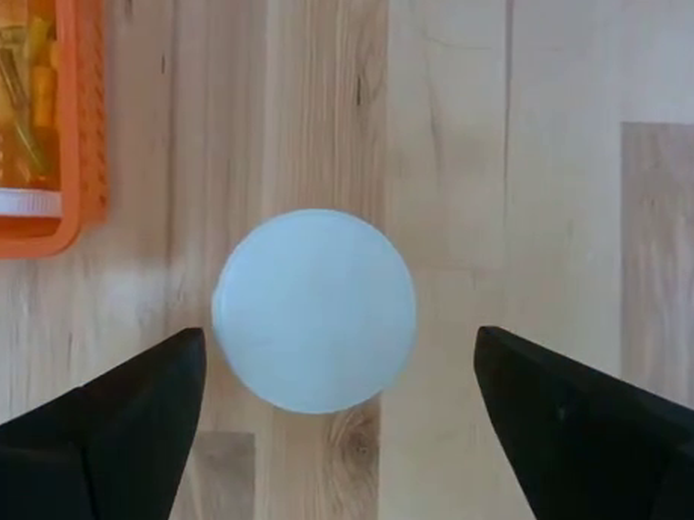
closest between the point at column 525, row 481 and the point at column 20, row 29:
the point at column 525, row 481
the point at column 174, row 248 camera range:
16.7 centimeters
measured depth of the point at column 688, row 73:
19.4 centimeters
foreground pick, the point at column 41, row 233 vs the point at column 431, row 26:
the point at column 41, row 233
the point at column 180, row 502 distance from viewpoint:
16.3 centimeters
